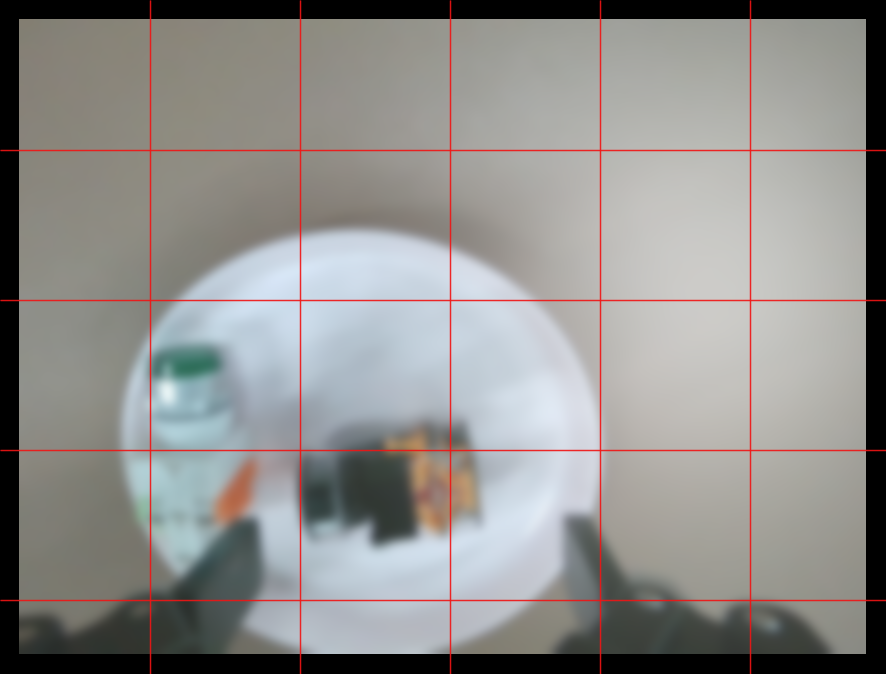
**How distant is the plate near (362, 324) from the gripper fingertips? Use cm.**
8.0

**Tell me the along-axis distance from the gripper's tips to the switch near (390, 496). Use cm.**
3.0

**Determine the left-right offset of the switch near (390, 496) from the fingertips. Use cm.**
left by 1.0

